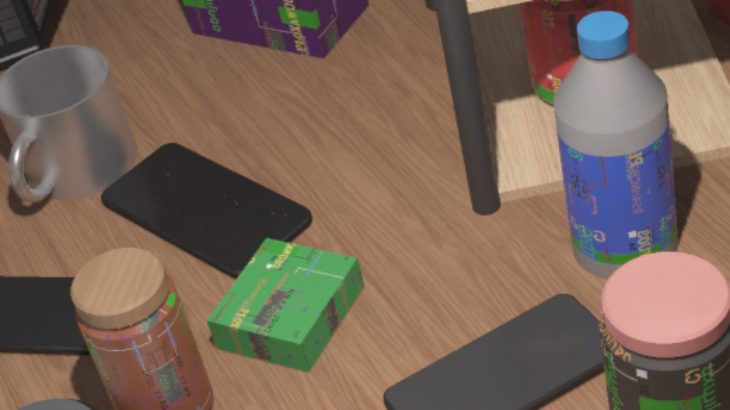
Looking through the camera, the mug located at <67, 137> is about 116.6 cm away.
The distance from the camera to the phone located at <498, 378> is 98.2 cm.
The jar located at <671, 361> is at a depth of 85.2 cm.
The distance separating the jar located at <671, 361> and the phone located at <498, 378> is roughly 15.5 cm.
